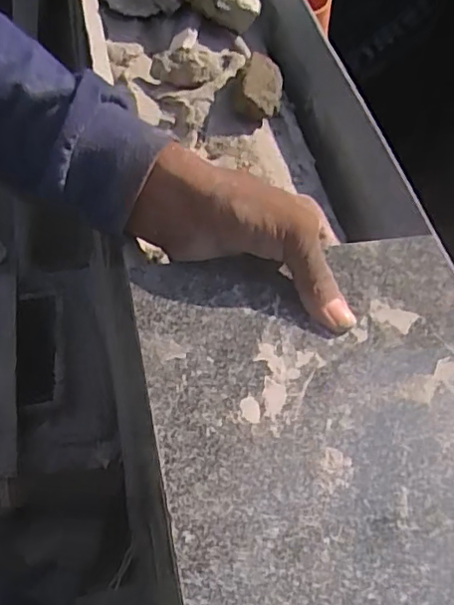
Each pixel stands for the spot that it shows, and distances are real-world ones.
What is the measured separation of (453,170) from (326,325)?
1.62 m

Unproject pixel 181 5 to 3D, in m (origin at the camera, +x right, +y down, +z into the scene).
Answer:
(-0.045, -0.284, 0.568)

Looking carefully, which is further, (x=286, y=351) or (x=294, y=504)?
(x=286, y=351)

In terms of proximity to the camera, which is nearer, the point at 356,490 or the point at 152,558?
the point at 356,490

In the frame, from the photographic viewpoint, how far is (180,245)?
1.139 ft

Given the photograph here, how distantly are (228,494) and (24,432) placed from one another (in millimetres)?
939

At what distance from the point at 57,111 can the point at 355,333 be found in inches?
8.64

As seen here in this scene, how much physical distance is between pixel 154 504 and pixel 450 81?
4.183ft

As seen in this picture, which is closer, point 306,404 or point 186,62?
point 306,404

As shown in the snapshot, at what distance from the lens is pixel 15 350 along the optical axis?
116.0 cm

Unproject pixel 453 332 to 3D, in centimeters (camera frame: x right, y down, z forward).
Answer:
(13.2, 1.9, 35.2)

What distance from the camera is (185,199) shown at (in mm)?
333

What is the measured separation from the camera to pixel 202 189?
0.33 meters

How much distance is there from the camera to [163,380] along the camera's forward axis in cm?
30.8

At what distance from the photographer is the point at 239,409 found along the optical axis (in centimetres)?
30.4

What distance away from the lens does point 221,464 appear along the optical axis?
0.29m

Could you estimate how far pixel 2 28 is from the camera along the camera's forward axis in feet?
1.16

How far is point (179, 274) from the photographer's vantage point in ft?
1.16

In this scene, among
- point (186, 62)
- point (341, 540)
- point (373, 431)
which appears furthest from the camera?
point (186, 62)

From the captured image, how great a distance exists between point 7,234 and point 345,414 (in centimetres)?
162.8

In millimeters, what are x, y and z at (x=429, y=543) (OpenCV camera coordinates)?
(95, 115, 276)

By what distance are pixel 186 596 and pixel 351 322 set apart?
17.5cm

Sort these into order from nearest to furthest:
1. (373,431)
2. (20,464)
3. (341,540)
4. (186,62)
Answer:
(341,540) → (373,431) → (186,62) → (20,464)
